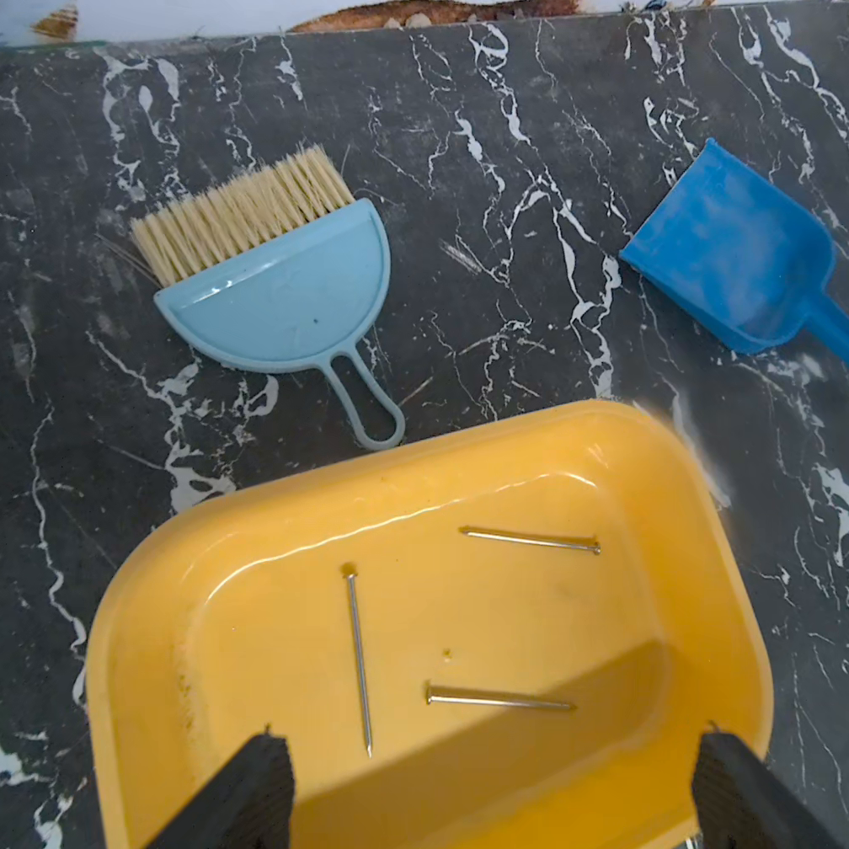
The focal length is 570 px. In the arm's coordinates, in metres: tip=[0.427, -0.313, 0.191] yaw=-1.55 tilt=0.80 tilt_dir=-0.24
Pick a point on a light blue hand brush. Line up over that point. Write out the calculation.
Light blue hand brush: pixel (277, 294)
Spot straight below the gripper: (399, 684)
Gap right in the picture ≈ -0.068 m
Gap up in the picture ≈ 0.171 m
Picture right, in the arm's axes = (cos(yaw), sin(yaw)) = (cos(-1.55), sin(-1.55)) = (0.021, -1.000)
Picture up, in the arm's axes = (-sin(yaw), cos(yaw)) = (1.000, 0.021)
Move = gap right × picture right + gap up × picture up = -0.068 × (0.021, -1.000) + 0.171 × (1.000, 0.021) = (0.170, 0.072) m
Goal = tip + move = (0.427, -0.313) + (0.170, 0.072) = (0.597, -0.241) m
Length of the move = √(0.170² + 0.072²) = 0.185 m
Already lined up (within 0.02 m)? 0.185 ≥ 0.02, so no
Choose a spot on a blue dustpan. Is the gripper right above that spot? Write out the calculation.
Blue dustpan: pixel (740, 256)
Spot straight below the gripper: (399, 684)
Gap right in the picture ≈ 0.206 m
Gap up in the picture ≈ 0.236 m
Picture right, in the arm's axes = (cos(yaw), sin(yaw)) = (cos(-1.55), sin(-1.55)) = (0.021, -1.000)
Picture up, in the arm's axes = (-sin(yaw), cos(yaw)) = (1.000, 0.021)
Move = gap right × picture right + gap up × picture up = 0.206 × (0.021, -1.000) + 0.236 × (1.000, 0.021) = (0.240, -0.201) m
Goal = tip + move = (0.427, -0.313) + (0.240, -0.201) = (0.667, -0.514) m
Length of the move = √(0.240² + (-0.201)²) = 0.313 m
Lined up (within 0.02 m)? 0.313 ≥ 0.02, so no
